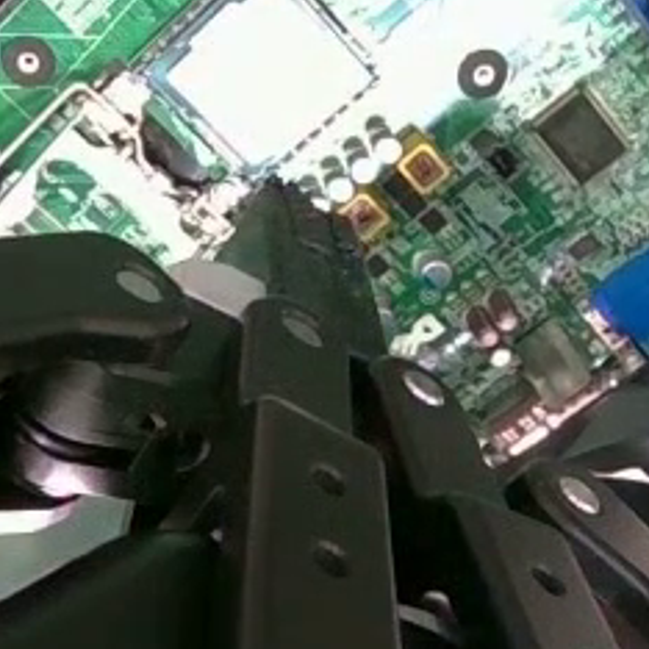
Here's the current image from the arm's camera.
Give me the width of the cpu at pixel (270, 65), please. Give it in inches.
~1.4 in.
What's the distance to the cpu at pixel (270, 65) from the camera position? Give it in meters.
~0.250 m.
